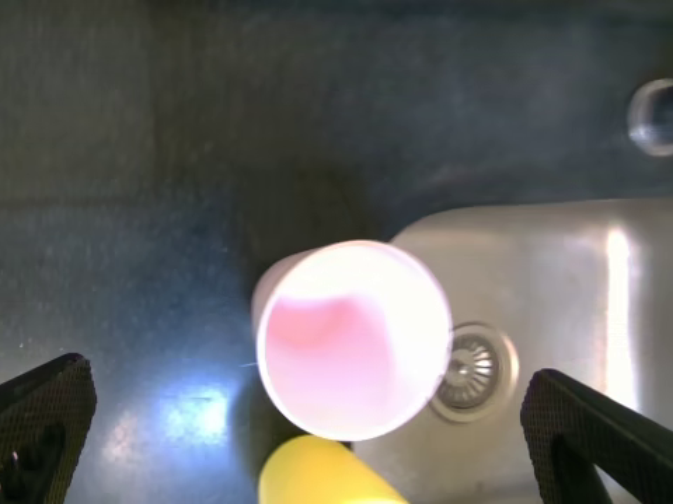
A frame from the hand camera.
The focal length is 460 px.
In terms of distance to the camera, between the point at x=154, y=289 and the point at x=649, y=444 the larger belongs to the point at x=154, y=289.
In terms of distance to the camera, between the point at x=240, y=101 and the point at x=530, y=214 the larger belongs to the point at x=530, y=214.
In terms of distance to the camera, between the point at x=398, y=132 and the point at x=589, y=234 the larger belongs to the point at x=589, y=234.
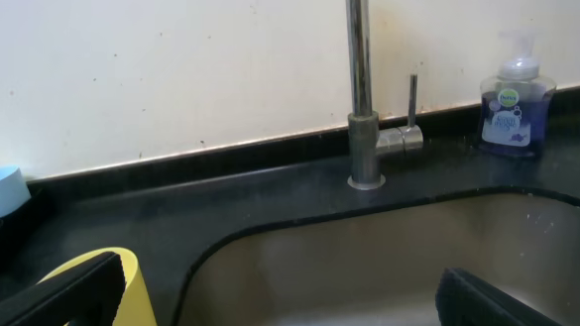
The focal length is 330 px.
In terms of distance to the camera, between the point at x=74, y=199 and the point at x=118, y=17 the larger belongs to the point at x=74, y=199.
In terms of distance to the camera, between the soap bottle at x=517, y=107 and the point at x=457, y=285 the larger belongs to the soap bottle at x=517, y=107.
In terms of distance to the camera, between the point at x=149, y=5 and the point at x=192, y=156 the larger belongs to the point at x=192, y=156.
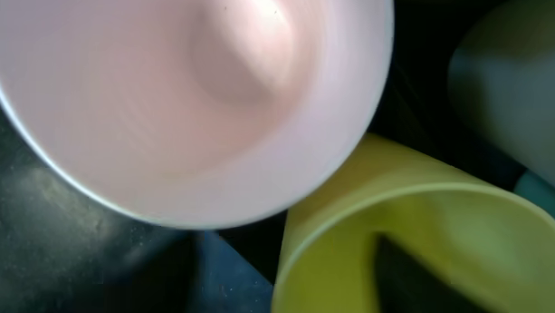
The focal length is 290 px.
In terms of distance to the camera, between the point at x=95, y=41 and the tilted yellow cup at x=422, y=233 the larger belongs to the tilted yellow cup at x=422, y=233.
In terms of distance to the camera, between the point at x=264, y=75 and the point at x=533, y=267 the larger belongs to the point at x=264, y=75.
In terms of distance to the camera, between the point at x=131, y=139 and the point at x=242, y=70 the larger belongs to the point at x=242, y=70.
